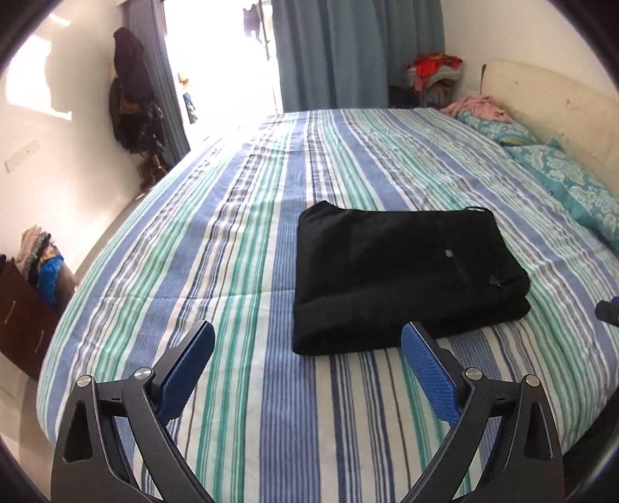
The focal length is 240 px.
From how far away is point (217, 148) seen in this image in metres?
0.913

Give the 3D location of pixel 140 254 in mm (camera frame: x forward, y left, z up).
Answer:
(417, 353, 5)

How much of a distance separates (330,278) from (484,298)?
184mm

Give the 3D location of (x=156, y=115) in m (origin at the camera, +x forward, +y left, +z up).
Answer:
(1.612, 1.411, 1.317)

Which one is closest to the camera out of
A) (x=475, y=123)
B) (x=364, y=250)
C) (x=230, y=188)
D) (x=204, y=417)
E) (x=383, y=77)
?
(x=204, y=417)

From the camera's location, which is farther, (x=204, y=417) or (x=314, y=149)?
(x=314, y=149)

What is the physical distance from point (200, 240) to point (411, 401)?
42.2 cm

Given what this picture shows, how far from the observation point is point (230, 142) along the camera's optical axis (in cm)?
95.3

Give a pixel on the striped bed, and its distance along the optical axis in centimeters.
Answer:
(240, 271), 35.0 centimeters

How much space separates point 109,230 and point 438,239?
2.219 meters

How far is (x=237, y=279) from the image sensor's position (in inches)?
13.40

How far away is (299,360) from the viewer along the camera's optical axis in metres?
0.231

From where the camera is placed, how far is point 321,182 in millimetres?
543

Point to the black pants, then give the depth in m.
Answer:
(402, 271), 0.266 m

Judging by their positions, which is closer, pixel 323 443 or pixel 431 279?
pixel 323 443

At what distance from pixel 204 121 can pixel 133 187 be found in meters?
1.408

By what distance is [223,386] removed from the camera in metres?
0.214

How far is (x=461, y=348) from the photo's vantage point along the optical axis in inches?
8.28

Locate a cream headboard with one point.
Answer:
[549,101]

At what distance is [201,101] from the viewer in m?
2.484
